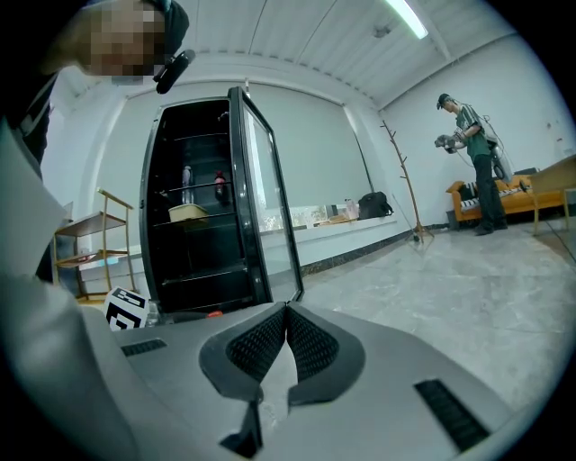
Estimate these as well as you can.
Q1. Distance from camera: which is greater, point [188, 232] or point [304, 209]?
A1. Point [304, 209].

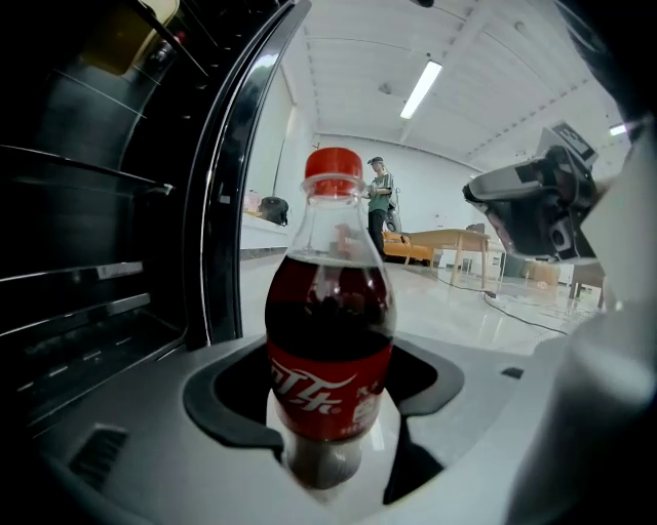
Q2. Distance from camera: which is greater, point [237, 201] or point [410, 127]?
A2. Point [410, 127].

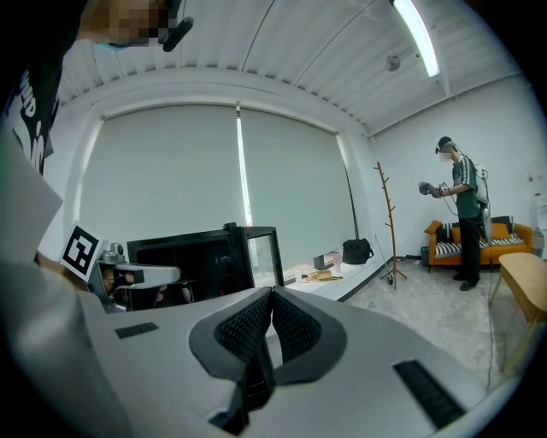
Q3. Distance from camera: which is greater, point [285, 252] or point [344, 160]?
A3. Point [344, 160].

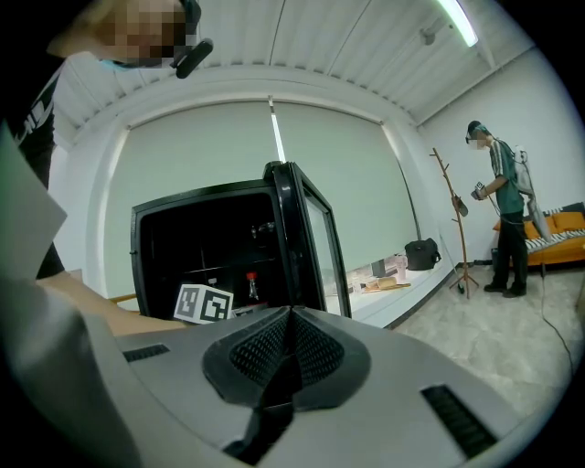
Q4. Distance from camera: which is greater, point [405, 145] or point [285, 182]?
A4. Point [405, 145].

